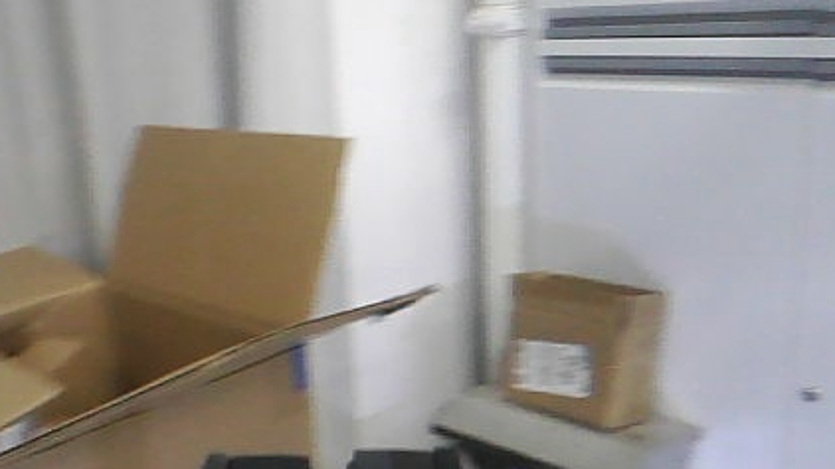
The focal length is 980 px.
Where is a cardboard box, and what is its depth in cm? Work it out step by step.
Pixel: (582, 353)
Endpoints: (511, 343), (655, 360)
Span in the image = √((655 − 511)² + (360 − 343)²) = 145 px
Actual span ≈ 21.2 cm
Depth = focal length × actual span / span in the image = 980 × 21.2 / 145 = 143.3 cm
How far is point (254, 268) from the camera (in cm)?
111.3
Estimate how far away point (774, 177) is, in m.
1.283
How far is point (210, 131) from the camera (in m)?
1.229
